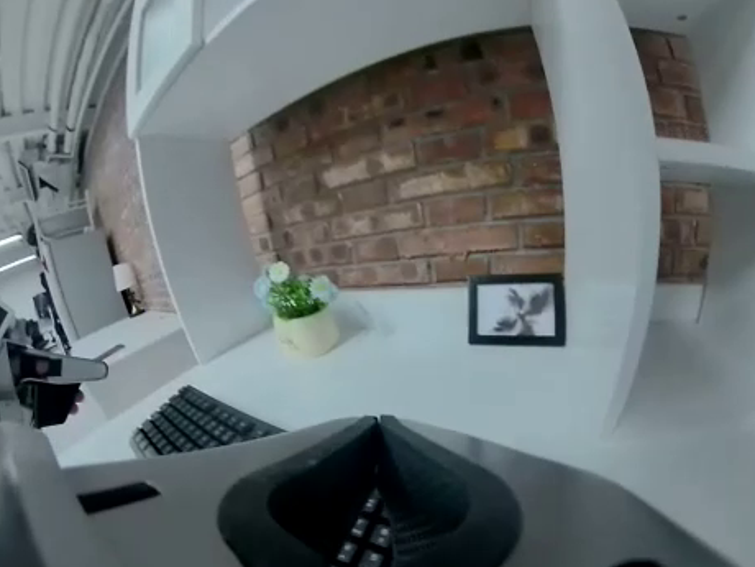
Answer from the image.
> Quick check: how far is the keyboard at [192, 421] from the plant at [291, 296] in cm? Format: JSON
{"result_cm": 24.4}
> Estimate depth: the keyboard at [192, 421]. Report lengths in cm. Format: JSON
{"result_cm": 26.4}
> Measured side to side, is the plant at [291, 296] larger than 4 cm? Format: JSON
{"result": true}
